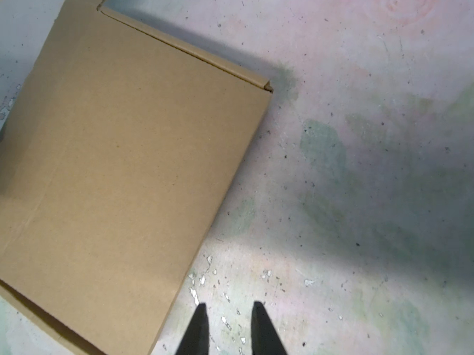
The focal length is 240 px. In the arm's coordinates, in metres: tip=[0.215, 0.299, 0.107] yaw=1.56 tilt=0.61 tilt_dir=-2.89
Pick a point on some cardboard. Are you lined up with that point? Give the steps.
Cardboard: at (85, 217)
Where the gripper would land, going straight down: (246, 262)
Error right in the image ≈ -0.105 m
Error up in the image ≈ 0.034 m
Image right, in the arm's axes = (cos(yaw), sin(yaw)) = (cos(1.56), sin(1.56)) = (0.011, 1.000)
Image up, in the arm's axes = (-sin(yaw), cos(yaw)) = (-1.000, 0.011)
Move = error right × image right + error up × image up = -0.105 × (0.011, 1.000) + 0.034 × (-1.000, 0.011) = (-0.035, -0.105) m
Target = tip + move = (0.215, 0.299) + (-0.035, -0.105) = (0.180, 0.194) m
Distance to move = √((-0.035)² + (-0.105)²) = 0.111 m
Lined up (within 0.02 m)? 0.111 ≥ 0.02, so no
